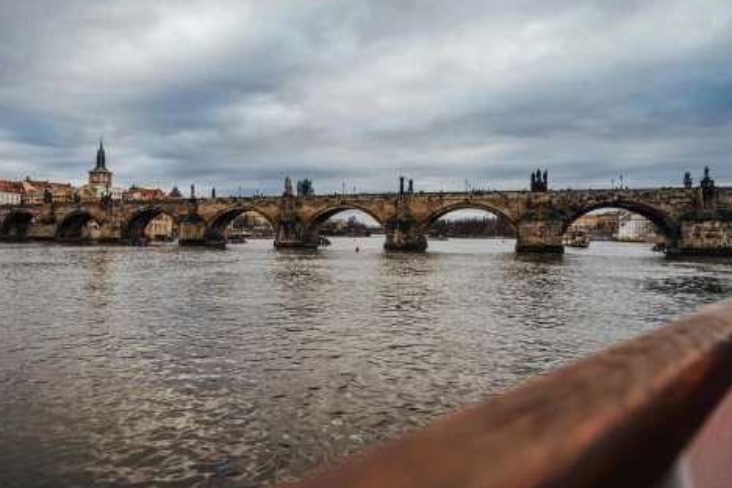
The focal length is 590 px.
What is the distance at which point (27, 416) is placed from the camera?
5.87 metres

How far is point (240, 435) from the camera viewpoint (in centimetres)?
578

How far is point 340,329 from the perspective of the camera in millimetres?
11551

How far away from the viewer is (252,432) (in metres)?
5.86

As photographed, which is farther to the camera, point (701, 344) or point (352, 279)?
point (352, 279)

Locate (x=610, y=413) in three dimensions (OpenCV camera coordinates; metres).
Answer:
(0.24, 0.17, 0.64)

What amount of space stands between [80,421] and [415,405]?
359 cm

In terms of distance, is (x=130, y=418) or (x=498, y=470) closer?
(x=498, y=470)

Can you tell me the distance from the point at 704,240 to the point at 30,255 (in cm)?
4625

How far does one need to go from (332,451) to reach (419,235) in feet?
151

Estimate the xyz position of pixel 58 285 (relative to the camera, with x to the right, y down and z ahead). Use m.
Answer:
(-10.05, 1.38, 18.25)

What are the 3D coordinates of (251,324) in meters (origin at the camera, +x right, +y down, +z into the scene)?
(-2.36, 1.62, 11.81)

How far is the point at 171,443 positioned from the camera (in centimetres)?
550

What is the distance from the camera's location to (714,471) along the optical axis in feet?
4.09

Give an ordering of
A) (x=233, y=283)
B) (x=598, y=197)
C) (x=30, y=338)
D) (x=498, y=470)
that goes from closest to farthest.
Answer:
(x=498, y=470) → (x=30, y=338) → (x=233, y=283) → (x=598, y=197)

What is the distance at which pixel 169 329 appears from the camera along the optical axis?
1100 centimetres

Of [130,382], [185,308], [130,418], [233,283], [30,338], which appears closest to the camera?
[130,418]

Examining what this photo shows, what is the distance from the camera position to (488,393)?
7.52 metres

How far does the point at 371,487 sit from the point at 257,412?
628cm

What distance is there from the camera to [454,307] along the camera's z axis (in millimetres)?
15264

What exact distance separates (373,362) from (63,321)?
677 cm

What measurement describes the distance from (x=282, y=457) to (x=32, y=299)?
12.2 metres
